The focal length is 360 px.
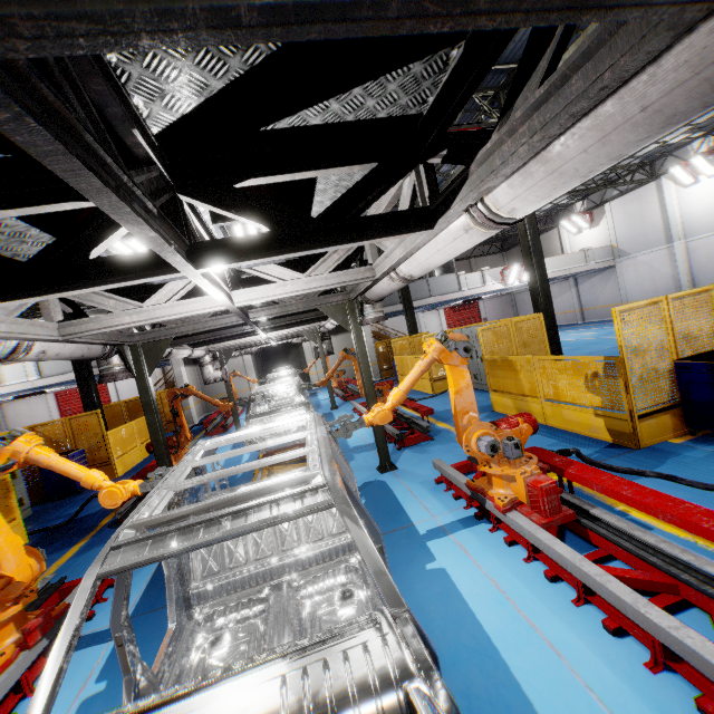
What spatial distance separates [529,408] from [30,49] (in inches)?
346

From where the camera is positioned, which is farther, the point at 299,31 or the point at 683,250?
the point at 683,250

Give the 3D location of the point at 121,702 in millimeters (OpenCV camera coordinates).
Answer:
(-2060, 3015, 3117)

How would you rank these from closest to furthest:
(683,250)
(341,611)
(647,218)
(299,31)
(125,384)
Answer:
(299,31)
(341,611)
(683,250)
(647,218)
(125,384)

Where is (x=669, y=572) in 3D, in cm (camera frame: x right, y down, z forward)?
(249, 172, 284)

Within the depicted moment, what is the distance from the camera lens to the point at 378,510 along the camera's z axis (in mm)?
5500

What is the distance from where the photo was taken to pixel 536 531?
356 centimetres

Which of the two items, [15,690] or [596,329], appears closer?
[15,690]

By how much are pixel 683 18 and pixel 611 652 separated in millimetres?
3652

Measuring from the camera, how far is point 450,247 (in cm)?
325

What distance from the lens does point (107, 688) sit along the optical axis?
3.29 meters

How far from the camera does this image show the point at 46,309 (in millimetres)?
4141

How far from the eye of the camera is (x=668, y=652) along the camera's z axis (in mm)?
2414

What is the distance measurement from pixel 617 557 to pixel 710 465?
2593mm

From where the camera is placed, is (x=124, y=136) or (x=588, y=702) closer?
(x=124, y=136)

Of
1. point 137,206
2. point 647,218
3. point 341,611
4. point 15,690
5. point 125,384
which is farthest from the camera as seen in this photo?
point 125,384

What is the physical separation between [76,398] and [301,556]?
3373 centimetres

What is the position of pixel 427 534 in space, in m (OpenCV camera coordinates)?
(0.91, 2.28, 4.57)

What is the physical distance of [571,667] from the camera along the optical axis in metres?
2.57

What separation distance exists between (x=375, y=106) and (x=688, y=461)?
6001 mm

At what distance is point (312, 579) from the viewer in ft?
11.6

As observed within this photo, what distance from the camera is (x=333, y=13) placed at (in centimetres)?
84

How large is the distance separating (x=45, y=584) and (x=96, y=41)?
6.47m
